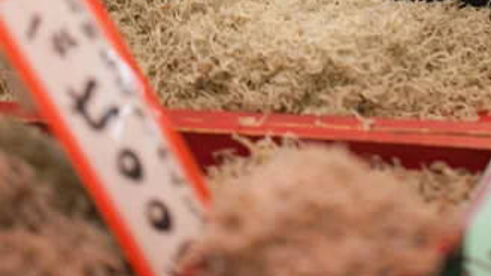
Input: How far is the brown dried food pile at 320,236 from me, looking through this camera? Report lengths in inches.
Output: The depth is 23.3 inches.
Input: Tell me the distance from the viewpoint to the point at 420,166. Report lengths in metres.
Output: Roughly 0.697 metres.
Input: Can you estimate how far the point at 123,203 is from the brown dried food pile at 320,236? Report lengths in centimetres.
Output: Just about 7.6 centimetres.
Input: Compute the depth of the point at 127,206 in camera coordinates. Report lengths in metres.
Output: Depth: 0.618 metres.
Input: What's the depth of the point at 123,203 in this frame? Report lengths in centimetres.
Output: The depth is 61.8 centimetres.
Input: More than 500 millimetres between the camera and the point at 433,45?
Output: yes
